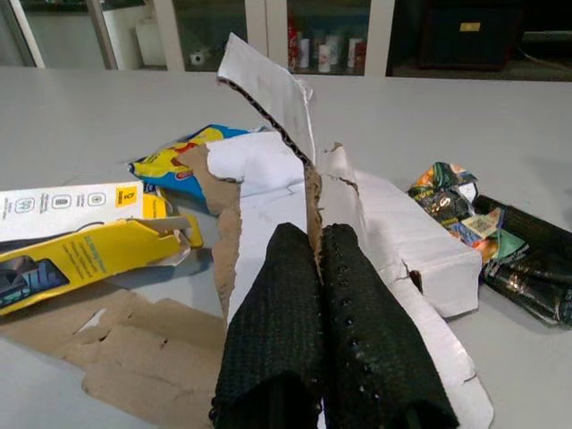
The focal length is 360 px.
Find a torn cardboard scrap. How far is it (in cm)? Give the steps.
Pixel: (149, 357)
Edge pixels: (96, 397), (134, 294)
Size in the image = √((134 − 96)² + (397 − 294)²) = 110 px
True size ≈ 5.9 cm
Depth = focal length × true size / size in the image = 360 × 5.9 / 110 = 19.3 cm
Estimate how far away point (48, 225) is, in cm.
24.1
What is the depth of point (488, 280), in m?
0.221
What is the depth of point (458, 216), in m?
0.250
